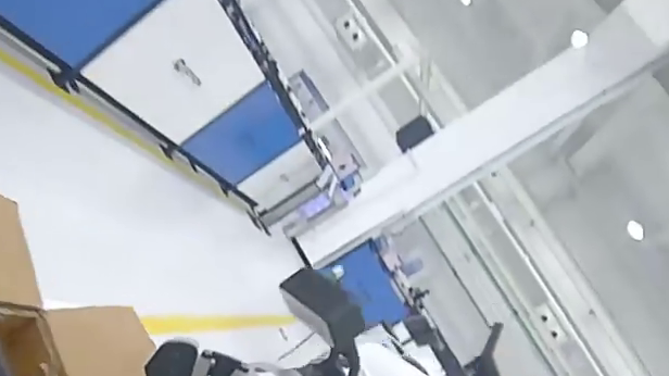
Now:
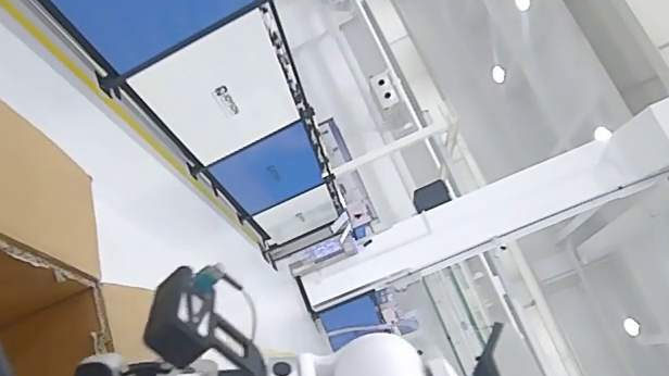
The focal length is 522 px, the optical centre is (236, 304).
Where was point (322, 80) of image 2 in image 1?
[285, 33]
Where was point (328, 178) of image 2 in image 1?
[306, 134]
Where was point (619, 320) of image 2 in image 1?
[622, 225]
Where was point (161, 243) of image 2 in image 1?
[144, 233]
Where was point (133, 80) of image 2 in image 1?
[87, 71]
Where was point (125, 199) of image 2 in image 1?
[101, 194]
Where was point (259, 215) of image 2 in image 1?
[242, 184]
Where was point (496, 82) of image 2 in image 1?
[464, 3]
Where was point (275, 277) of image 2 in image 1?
[270, 243]
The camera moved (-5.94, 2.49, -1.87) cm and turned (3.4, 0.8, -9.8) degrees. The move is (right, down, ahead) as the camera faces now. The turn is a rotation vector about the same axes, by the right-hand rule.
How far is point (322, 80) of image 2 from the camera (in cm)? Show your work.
Match in image 1: (285, 33)
Lens distortion: small
Without the rotation = (285, 33) rotated by (-3.4, -0.8, 9.8) degrees = (318, 83)
Shift in x = 318 - 322 = -4 px, too small to triangulate
Depth ≈ 637.5 cm
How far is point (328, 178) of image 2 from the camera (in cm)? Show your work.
Match in image 1: (306, 134)
Lens distortion: small
Without the rotation = (306, 134) rotated by (-3.4, -0.8, 9.8) degrees = (322, 181)
Shift in x = 322 - 328 = -6 px, too small to triangulate
Depth ≈ 476.3 cm
